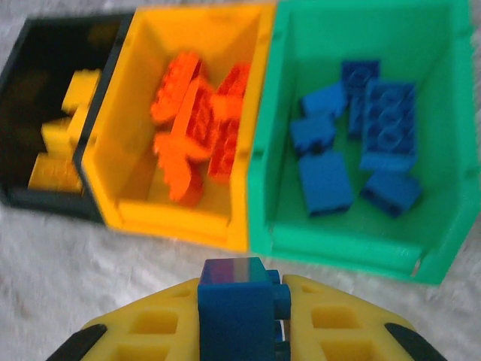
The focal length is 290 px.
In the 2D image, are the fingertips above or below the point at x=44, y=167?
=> In the 2D image, the fingertips are below the point at x=44, y=167.
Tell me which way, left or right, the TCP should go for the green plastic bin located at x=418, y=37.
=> Right.
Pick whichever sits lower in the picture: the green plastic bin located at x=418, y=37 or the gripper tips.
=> The gripper tips are lower in the picture.
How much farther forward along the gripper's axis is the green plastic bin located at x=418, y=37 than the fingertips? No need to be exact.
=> The green plastic bin located at x=418, y=37: 16 centimetres.
